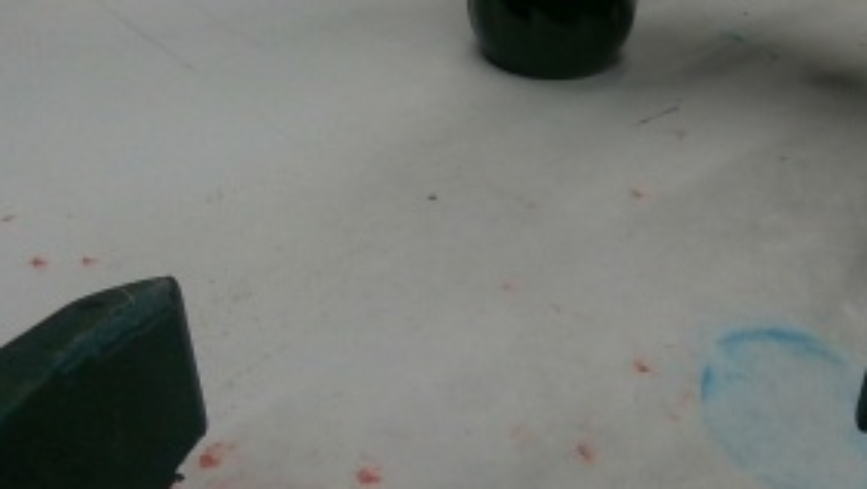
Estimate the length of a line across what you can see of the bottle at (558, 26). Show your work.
Real size: about 5.9 cm
Endpoints: (475, 26), (631, 26)
Size in pixels = 631 - 475 = 156 px
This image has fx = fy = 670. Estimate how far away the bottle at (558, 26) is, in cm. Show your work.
Distance from the camera = focal length * real size / size in pixels = 670 * 5.9 / 156 = 25.3 cm
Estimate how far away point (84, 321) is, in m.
0.069
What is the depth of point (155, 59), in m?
0.254
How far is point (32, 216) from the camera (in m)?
0.185
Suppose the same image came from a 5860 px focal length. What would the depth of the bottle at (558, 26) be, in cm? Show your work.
Distance from the camera = focal length * real size / size in pixels = 5860 * 5.9 / 156 = 221.6 cm
